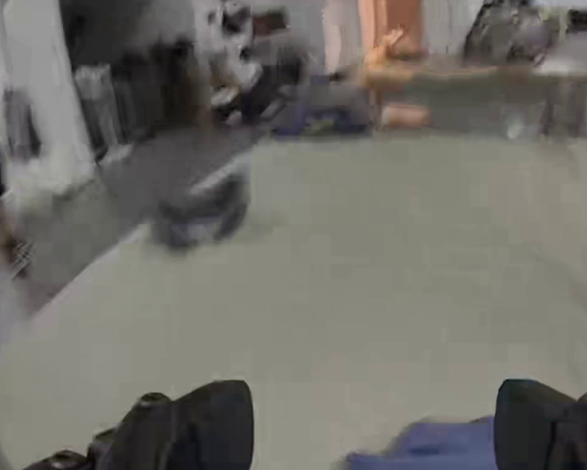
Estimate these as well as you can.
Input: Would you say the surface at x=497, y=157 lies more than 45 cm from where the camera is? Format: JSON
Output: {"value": true}
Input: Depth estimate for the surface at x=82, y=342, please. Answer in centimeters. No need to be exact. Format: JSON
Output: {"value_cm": 43}
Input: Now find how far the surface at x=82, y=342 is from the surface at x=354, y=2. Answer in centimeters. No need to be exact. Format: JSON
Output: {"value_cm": 670}
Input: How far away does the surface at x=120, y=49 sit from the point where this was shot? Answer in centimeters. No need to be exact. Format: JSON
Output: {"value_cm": 490}
